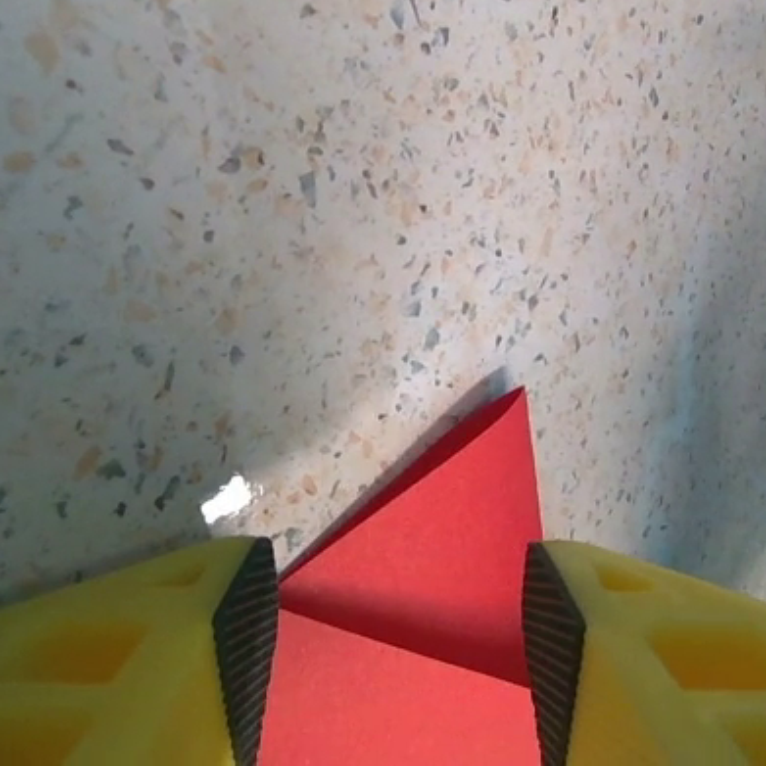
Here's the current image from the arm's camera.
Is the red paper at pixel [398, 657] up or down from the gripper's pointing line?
Down

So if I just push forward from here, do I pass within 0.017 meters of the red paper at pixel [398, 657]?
No

